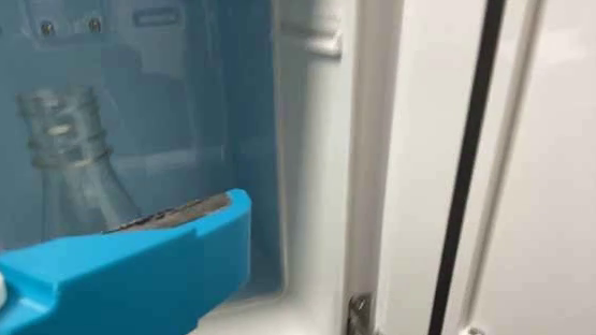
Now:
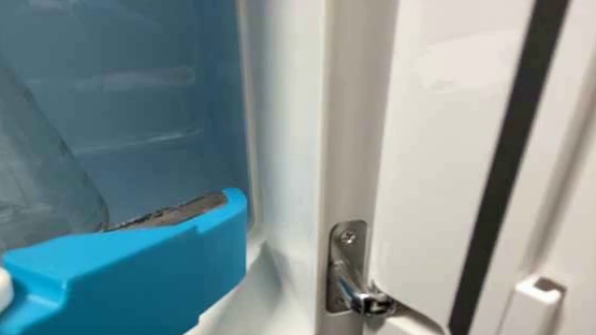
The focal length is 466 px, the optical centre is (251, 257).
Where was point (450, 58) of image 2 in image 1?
[414, 215]
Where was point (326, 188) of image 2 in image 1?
[346, 274]
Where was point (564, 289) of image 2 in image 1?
[483, 333]
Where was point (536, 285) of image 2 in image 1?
[468, 332]
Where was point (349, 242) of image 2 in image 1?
[361, 306]
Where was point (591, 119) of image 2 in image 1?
[484, 251]
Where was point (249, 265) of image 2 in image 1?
[284, 319]
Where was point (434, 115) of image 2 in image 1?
[407, 241]
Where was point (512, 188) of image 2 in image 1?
[450, 281]
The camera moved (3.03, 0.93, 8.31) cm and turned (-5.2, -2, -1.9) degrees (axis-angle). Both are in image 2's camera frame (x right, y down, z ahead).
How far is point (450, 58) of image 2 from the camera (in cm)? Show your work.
Same point in image 1: (414, 215)
Lens distortion: small
With the camera's turn undone = (414, 215) rotated by (5.2, 2, 1.9) degrees = (437, 177)
Shift in y = 177 − 58 = 119 px
Pixels from centre = 177 − 257 = -80 px
Depth = (focal length × move down − pixels from centre × move ahead) ÷ shift = (466 × 0.93 − (-80) × 8.31) ÷ 119 = (433.38 − (-664.8)) ÷ 119 = 1098.18 ÷ 119 = 9.2 cm
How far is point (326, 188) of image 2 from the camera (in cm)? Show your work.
Same point in image 1: (346, 274)
Lens distortion: small
With the camera's turn undone = (346, 274) rotated by (5.2, 2, 1.9) degrees = (363, 235)
Shift in y = 235 − 188 = 47 px
Pixels from centre = 235 − 257 = -22 px
Depth = (focal length × move down − pixels from centre × move ahead) ÷ shift = (466 × 0.93 − (-22) × 8.31) ÷ 47 = (433.38 − (-182.82)) ÷ 47 = 616.2 ÷ 47 = 13.1 cm
